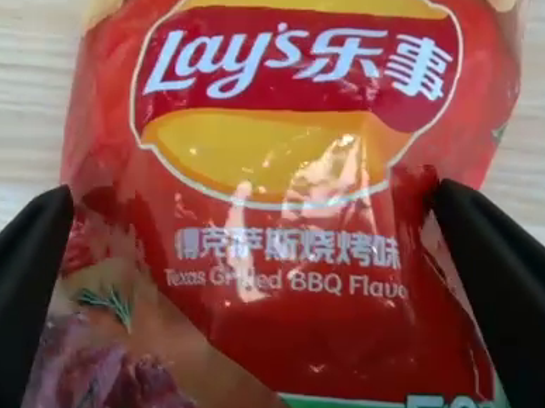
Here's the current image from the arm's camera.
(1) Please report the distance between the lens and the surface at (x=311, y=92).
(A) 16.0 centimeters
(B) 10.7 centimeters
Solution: B
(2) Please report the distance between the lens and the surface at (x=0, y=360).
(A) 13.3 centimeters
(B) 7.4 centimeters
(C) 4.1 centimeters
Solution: B
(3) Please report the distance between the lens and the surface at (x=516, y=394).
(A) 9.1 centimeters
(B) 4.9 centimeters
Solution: A
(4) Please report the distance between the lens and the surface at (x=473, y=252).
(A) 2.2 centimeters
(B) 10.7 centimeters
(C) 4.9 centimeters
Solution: B
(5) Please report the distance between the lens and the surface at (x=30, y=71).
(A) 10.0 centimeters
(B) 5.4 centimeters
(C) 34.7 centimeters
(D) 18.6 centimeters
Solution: D
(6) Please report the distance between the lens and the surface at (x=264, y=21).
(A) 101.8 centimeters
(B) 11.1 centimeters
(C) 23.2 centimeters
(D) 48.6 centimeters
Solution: B
